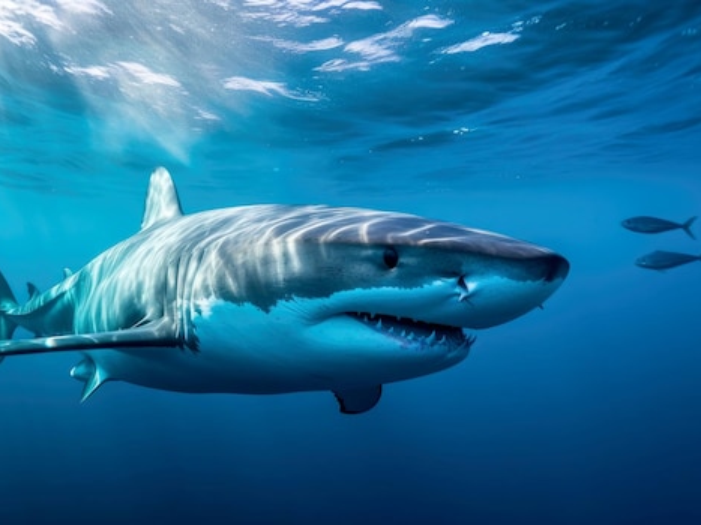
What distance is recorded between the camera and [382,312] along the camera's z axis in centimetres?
239

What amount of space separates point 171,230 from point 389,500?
13.7 metres

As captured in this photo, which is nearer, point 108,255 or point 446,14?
point 108,255

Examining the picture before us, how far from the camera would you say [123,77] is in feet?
46.1

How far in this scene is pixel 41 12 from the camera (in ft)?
35.7

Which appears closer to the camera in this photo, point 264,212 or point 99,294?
point 264,212

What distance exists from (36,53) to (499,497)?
18465 mm

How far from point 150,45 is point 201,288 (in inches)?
437

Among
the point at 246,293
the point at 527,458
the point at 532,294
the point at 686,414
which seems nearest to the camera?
the point at 532,294

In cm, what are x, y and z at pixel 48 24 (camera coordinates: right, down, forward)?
(-660, -521, 1138)

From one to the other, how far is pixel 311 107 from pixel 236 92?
8.28 feet

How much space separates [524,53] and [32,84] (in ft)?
43.6

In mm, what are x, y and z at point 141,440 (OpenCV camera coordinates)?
(-8446, 7194, 21321)

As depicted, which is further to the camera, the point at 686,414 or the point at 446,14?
the point at 686,414

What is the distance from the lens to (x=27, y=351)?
290cm

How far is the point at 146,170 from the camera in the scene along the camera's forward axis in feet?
83.7

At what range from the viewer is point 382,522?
47.6 feet

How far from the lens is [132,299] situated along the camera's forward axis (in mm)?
4062

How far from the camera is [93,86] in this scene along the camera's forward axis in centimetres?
1472

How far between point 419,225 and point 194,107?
1526 centimetres

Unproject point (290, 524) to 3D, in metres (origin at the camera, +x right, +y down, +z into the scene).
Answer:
(-1.58, 6.84, 14.06)

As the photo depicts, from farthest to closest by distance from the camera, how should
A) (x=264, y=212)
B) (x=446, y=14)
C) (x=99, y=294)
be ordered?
(x=446, y=14), (x=99, y=294), (x=264, y=212)

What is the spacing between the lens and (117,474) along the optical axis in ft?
56.5
